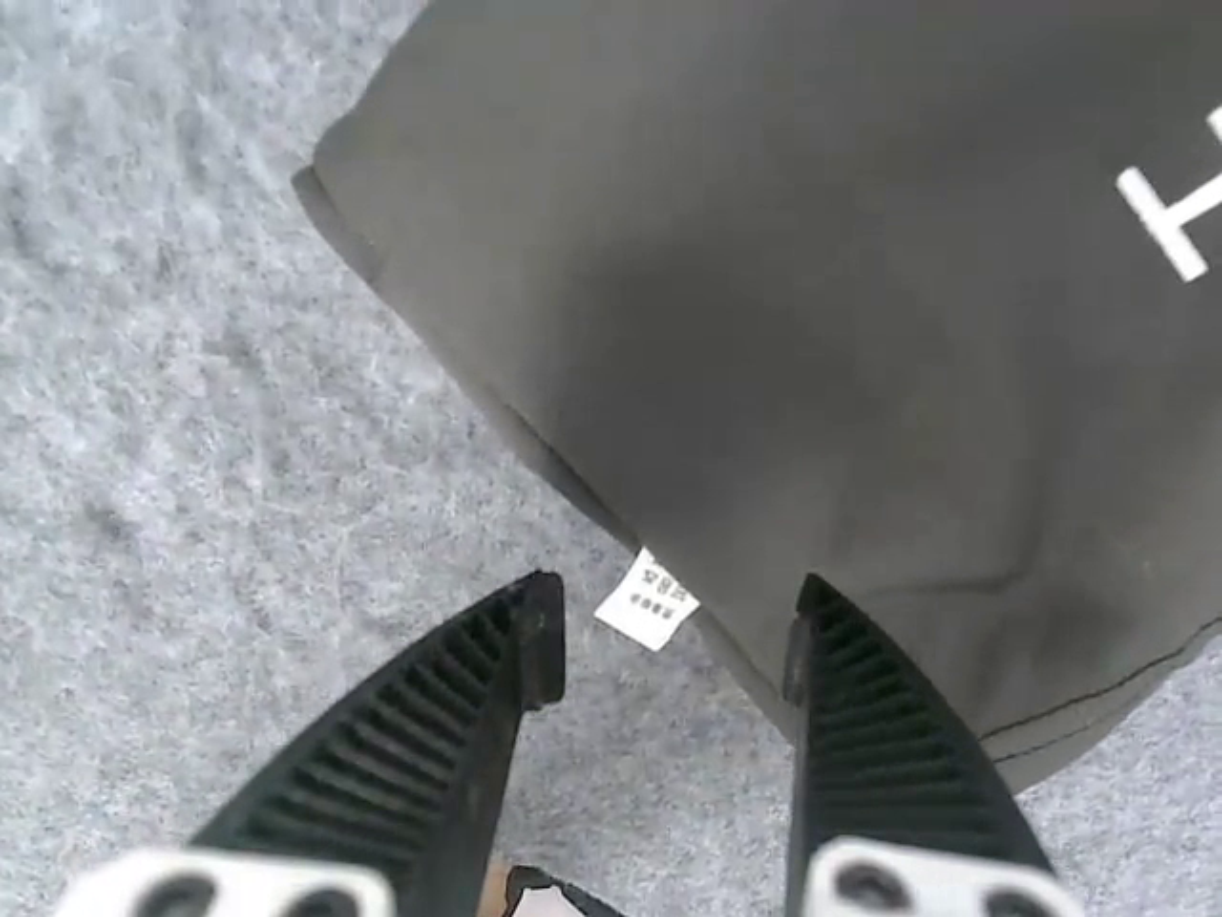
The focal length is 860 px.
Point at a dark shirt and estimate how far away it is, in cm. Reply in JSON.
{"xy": [764, 287], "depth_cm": 12.6}
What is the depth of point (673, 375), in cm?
12.9
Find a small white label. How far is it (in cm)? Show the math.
Position in the image: (648, 598)
Edge pixels: (626, 636), (671, 576)
Size in pixels = √((671 − 626)² + (636 − 576)²) = 75 px
Actual size ≈ 1.2 cm
Distance from the camera = focal length × actual size ÷ size in pixels = 860 × 1.2 ÷ 75 = 13.8 cm
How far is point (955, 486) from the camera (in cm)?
13.7
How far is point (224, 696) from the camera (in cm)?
21.9
